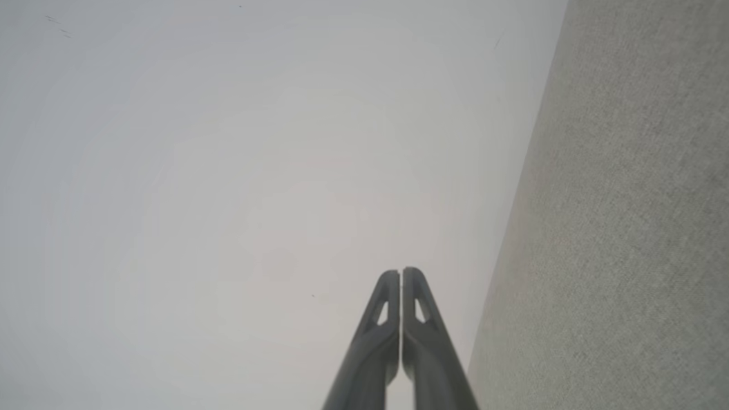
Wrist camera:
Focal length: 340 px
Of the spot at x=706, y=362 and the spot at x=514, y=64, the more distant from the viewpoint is the spot at x=514, y=64.
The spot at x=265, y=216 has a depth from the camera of 0.666m.
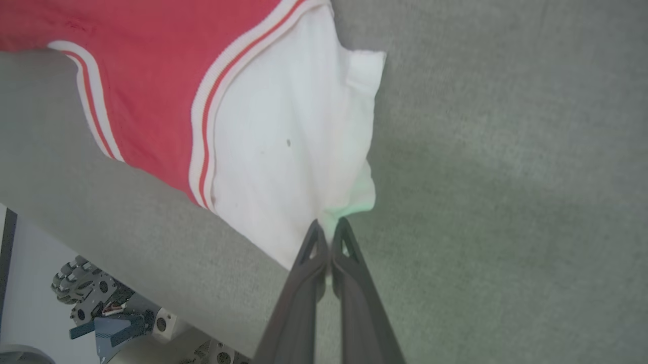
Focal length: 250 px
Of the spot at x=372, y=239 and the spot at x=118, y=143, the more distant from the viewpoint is the spot at x=118, y=143.
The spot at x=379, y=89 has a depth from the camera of 0.145m.
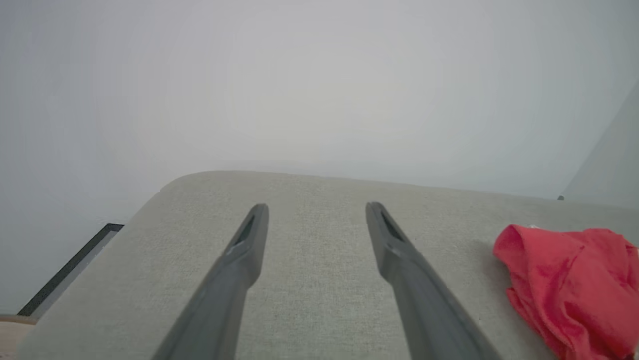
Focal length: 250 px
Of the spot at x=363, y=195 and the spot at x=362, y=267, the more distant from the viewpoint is the spot at x=363, y=195.
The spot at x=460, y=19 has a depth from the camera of 0.477m.
